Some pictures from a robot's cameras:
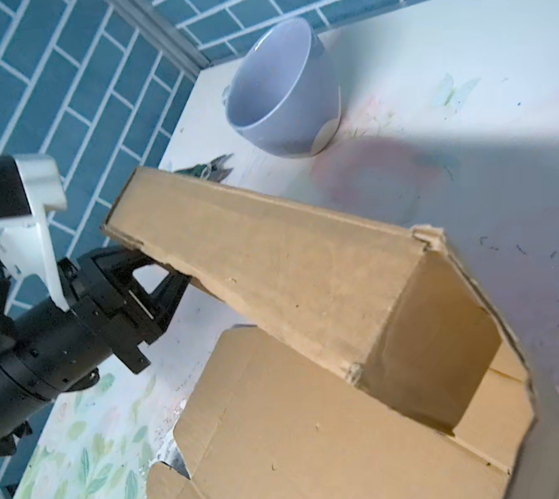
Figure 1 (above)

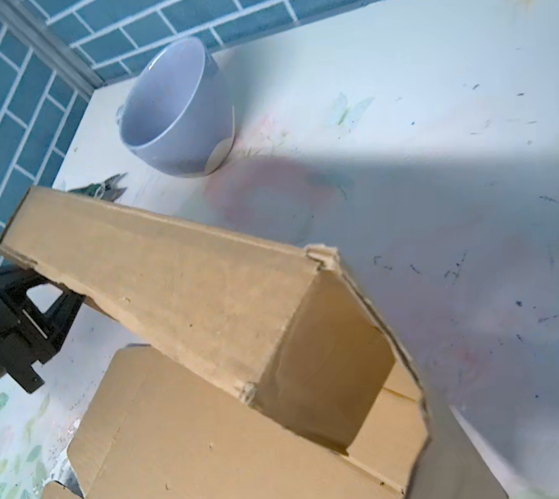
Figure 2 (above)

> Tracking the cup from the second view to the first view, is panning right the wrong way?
No
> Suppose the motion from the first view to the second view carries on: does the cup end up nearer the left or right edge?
Left
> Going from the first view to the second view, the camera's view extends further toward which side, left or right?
Right
